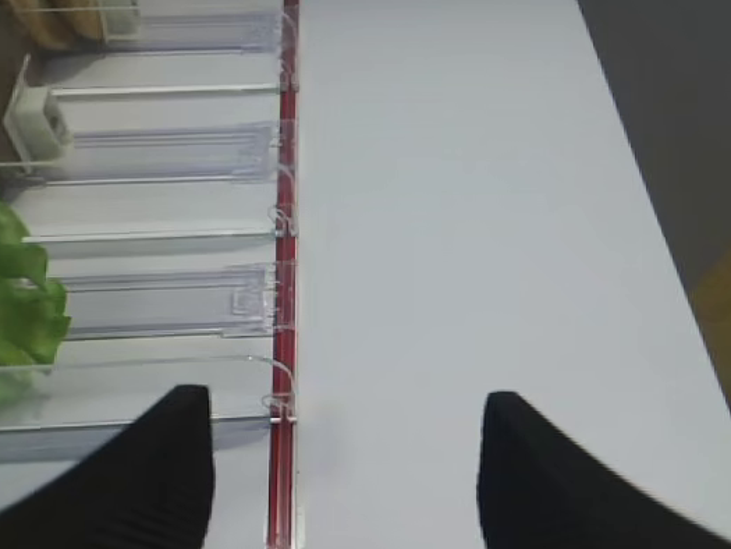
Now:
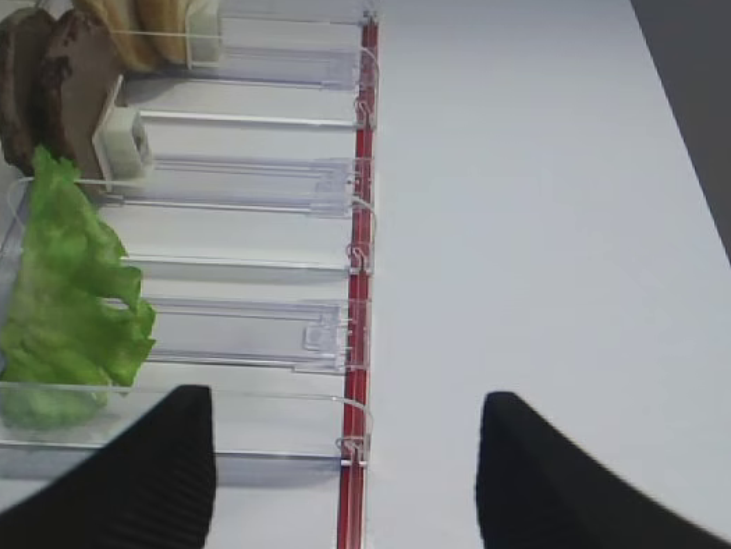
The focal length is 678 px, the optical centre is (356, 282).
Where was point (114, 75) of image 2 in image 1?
[21, 55]
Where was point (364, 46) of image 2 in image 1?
[285, 7]
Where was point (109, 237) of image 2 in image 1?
[8, 218]
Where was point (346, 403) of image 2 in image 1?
[274, 365]
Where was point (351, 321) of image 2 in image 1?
[278, 283]
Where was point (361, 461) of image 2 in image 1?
[290, 417]
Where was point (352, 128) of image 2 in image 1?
[276, 91]
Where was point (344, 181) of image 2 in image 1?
[268, 145]
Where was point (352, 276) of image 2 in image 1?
[278, 239]
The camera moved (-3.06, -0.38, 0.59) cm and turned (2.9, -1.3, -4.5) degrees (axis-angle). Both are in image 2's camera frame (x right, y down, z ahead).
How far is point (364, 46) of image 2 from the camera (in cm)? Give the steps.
Same point in image 1: (285, 7)
Lens distortion: small
Without the rotation = (285, 7) rotated by (-2.9, 1.3, 4.5) degrees = (322, 43)
Parallax in x = 322 - 364 = -42 px
Pixels from centre = 322 - 356 = -34 px
Depth = (focal length * move right - pixels from centre * move ahead) / parallax = (678 * (-3.06) - (-34) * 0.59) / (-42) = (-2074.68 - (-20.06)) / (-42) = -2054.62 / (-42) = 48.9 cm
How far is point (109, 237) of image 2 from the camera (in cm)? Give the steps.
Same point in image 1: (8, 218)
Lens distortion: small
Without the rotation = (8, 218) rotated by (-2.9, 1.3, 4.5) degrees = (33, 227)
Parallax in x = 33 - 109 = -76 px
Pixels from centre = 33 - 356 = -323 px
Depth = (focal length * move right - pixels from centre * move ahead) / parallax = (678 * (-3.06) - (-323) * 0.59) / (-76) = (-2074.68 - (-190.57)) / (-76) = -1884.11 / (-76) = 24.8 cm
